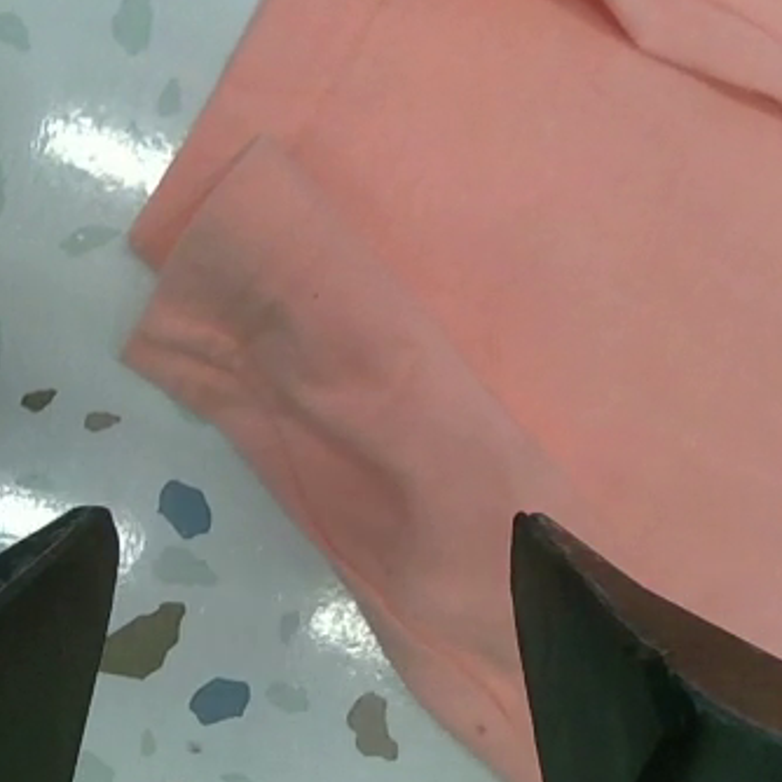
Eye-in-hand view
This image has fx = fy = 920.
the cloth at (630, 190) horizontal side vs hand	Right.
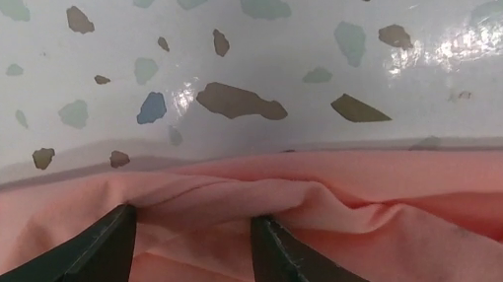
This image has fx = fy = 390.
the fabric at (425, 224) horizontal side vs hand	Right.
